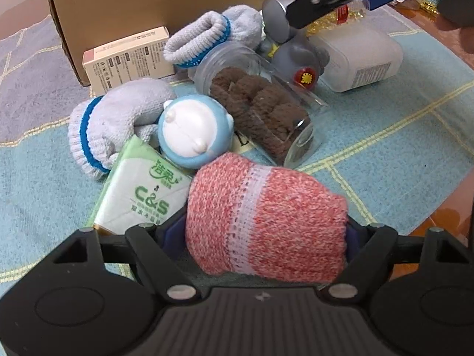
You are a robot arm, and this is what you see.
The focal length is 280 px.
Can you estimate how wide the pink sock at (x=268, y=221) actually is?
7.1cm.

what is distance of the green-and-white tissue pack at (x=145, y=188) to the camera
12.9cm.

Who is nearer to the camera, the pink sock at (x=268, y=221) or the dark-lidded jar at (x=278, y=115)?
The pink sock.

